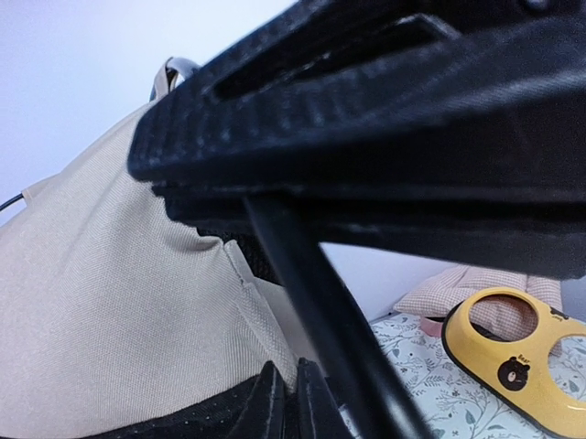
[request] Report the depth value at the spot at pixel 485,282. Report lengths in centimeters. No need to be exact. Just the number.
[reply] 55
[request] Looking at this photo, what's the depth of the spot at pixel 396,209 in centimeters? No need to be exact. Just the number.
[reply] 4
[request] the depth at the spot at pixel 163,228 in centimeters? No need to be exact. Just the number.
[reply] 11
